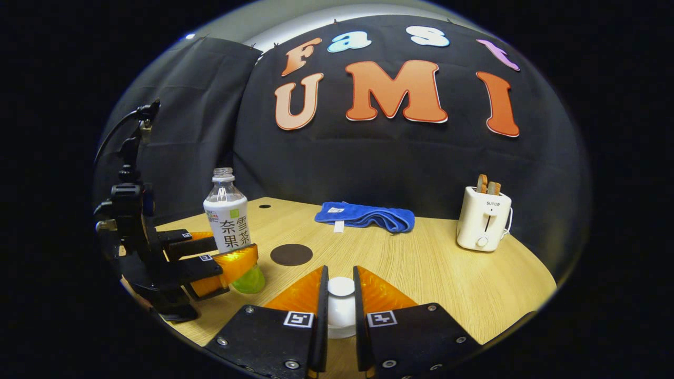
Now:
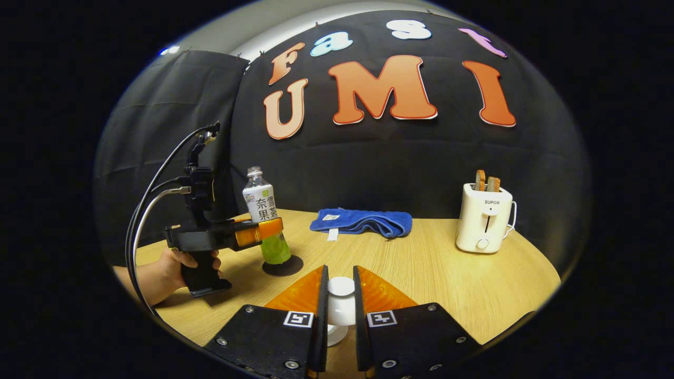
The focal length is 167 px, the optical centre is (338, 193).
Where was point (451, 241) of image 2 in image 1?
[451, 239]
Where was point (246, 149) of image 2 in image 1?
[252, 138]
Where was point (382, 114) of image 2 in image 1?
[394, 114]
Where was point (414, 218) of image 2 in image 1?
[416, 216]
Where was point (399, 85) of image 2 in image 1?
[414, 88]
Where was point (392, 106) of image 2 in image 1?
[405, 108]
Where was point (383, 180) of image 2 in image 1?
[390, 177]
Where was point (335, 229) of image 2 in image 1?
[341, 222]
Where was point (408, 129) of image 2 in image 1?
[418, 130]
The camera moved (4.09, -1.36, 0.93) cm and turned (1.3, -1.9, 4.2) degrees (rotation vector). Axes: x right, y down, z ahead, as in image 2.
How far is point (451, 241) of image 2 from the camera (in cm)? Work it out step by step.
Same point in image 1: (451, 239)
Lens distortion: too large to triangulate
Depth ~ 34.0 cm
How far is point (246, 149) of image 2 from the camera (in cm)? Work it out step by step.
Same point in image 1: (252, 138)
Lens distortion: too large to triangulate
Depth ~ 79.6 cm
